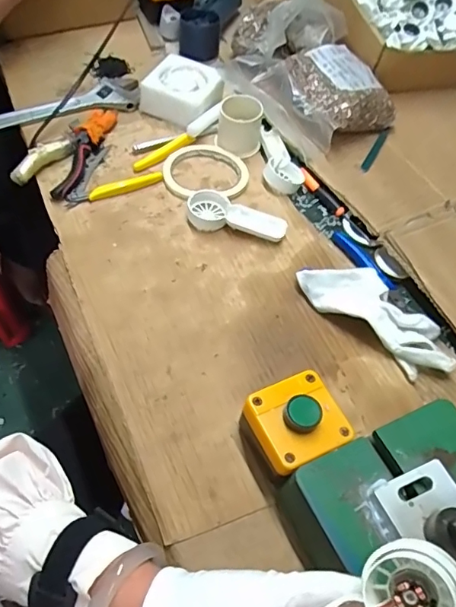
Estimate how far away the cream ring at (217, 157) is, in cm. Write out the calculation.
Endpoints: (161, 173), (248, 170)
True span ≈ 10.4 cm
Apparent span = √((248 - 161)² + (173 - 170)²) = 87 px
Focal length ≈ 490 px
Distance = focal length × true span / apparent span = 490 × 10.4 / 87 = 58.6 cm
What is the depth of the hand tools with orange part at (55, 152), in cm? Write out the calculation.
Endpoints: (117, 112), (51, 194)
True span ≈ 12.5 cm
Apparent span = √((117 - 51)² + (194 - 112)²) = 105 px
Distance = focal length × true span / apparent span = 490 × 12.5 / 105 = 58.3 cm
